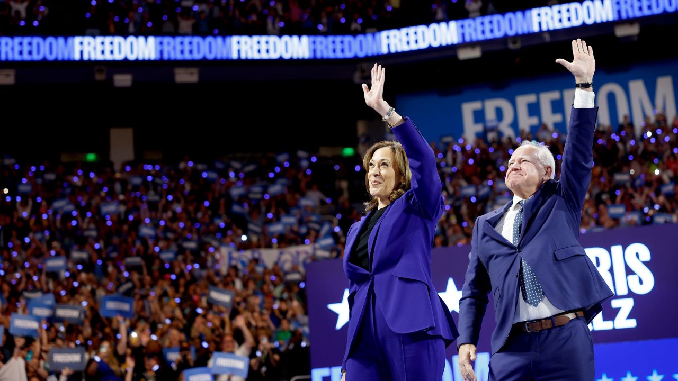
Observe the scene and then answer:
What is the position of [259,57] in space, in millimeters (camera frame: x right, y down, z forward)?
(-1534, -2563, 14336)

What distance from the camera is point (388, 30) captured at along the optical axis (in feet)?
48.6

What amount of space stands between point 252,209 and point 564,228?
414 inches

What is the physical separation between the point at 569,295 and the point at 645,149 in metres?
11.0

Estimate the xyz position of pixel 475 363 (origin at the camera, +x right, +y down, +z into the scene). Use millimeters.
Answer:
(990, 1256, 5410)

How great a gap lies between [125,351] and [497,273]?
597 cm

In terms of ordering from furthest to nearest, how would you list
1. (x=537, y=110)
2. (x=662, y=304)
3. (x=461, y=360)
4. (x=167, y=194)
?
1. (x=537, y=110)
2. (x=167, y=194)
3. (x=662, y=304)
4. (x=461, y=360)

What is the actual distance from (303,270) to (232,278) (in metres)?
1.22

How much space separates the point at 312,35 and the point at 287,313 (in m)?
7.33

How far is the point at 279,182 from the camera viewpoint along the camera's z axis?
1372cm

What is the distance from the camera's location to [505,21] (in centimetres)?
1427

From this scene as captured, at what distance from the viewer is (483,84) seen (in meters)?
16.7

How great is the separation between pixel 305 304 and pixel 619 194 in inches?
196

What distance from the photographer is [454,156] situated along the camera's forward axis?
14.0m

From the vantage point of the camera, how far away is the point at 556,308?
2.49 metres

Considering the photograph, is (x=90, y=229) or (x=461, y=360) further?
(x=90, y=229)

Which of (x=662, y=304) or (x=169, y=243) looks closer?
(x=662, y=304)

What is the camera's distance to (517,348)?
2.52m

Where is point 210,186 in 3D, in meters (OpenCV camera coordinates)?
(-2.38, -0.08, 13.77)

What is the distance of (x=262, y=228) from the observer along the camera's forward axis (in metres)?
12.0

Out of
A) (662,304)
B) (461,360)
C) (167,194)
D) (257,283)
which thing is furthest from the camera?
(167,194)

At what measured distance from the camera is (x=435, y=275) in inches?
217

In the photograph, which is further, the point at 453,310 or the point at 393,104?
the point at 393,104
